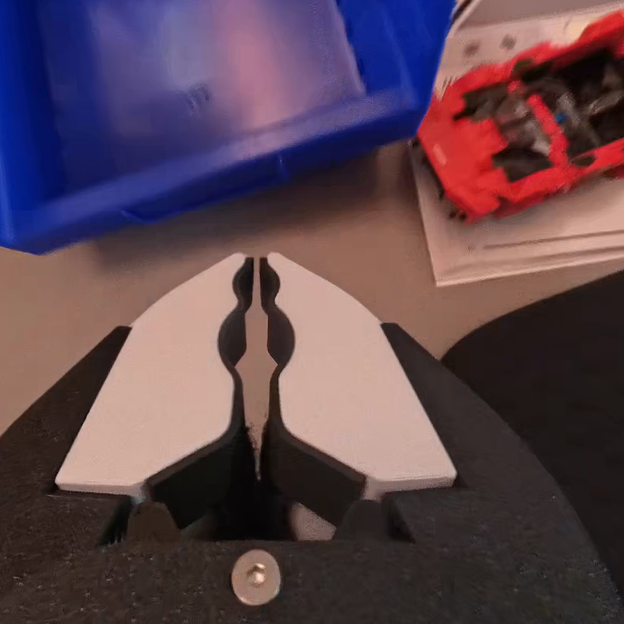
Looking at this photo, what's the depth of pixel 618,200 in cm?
22 cm.
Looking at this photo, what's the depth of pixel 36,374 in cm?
23 cm.
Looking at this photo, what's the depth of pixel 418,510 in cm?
6 cm.
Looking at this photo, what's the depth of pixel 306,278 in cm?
11 cm.
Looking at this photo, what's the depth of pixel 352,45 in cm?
23 cm.
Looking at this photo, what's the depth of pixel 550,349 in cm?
20 cm.
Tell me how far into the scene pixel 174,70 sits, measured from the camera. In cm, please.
24 cm.
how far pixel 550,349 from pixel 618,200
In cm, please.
8 cm.
